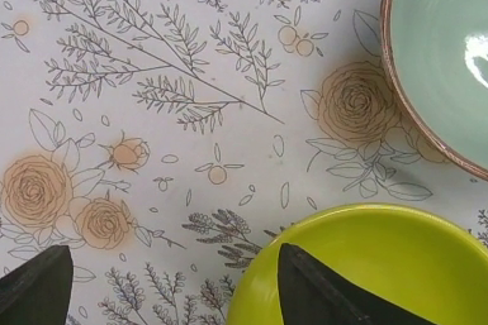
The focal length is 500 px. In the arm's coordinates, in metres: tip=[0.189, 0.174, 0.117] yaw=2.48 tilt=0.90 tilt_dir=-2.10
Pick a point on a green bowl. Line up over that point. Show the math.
Green bowl: pixel (483, 13)
Where the gripper would land: (209, 234)
Gap right in the picture ≈ 0.122 m
Gap up in the picture ≈ 0.099 m
Picture right, in the arm's axes = (cos(yaw), sin(yaw)) = (cos(2.48), sin(2.48)) = (-0.789, 0.614)
Picture up, in the arm's axes = (-sin(yaw), cos(yaw)) = (-0.614, -0.789)
Move = gap right × picture right + gap up × picture up = 0.122 × (-0.789, 0.614) + 0.099 × (-0.614, -0.789) = (-0.157, -0.003) m
Goal = tip + move = (0.189, 0.174) + (-0.157, -0.003) = (0.032, 0.171) m
Distance to move = √((-0.157)² + (-0.003)²) = 0.157 m
Lined up already (within 0.02 m)? 0.157 ≥ 0.02, so no
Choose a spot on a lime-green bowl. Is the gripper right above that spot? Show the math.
Lime-green bowl: pixel (407, 256)
Where the gripper would land: (209, 234)
Gap right in the picture ≈ 0.088 m
Gap up in the picture ≈ -0.007 m
Picture right, in the arm's axes = (cos(yaw), sin(yaw)) = (cos(2.48), sin(2.48)) = (-0.789, 0.614)
Picture up, in the arm's axes = (-sin(yaw), cos(yaw)) = (-0.614, -0.789)
Move = gap right × picture right + gap up × picture up = 0.088 × (-0.789, 0.614) + (-0.007) × (-0.614, -0.789) = (-0.065, 0.060) m
Goal = tip + move = (0.189, 0.174) + (-0.065, 0.060) = (0.124, 0.234) m
Distance to move = √((-0.065)² + 0.060²) = 0.088 m
Lined up (within 0.02 m)? 0.088 ≥ 0.02, so no
